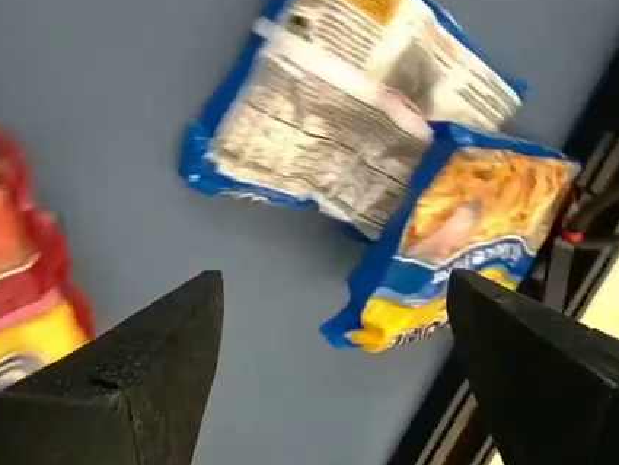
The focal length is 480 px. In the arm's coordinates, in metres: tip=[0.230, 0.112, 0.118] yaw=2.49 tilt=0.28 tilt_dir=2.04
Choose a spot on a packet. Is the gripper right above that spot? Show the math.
Packet: pixel (472, 219)
Spot straight below the gripper: (266, 153)
Error right in the image ≈ 0.081 m
Error up in the image ≈ -0.025 m
Image right, in the arm's axes = (cos(yaw), sin(yaw)) = (cos(2.49), sin(2.49)) = (-0.795, 0.606)
Image up, in the arm's axes = (-sin(yaw), cos(yaw)) = (-0.606, -0.795)
Move = error right · image right + error up · image up = 0.081 · (-0.795, 0.606) + (-0.025) · (-0.606, -0.795) = (-0.049, 0.069) m
Goal = tip + move = (0.230, 0.112) + (-0.049, 0.069) = (0.181, 0.181) m
Length of the move = √((-0.049)² + 0.069²) = 0.085 m
Lined up (within 0.02 m)? 0.085 ≥ 0.02, so no
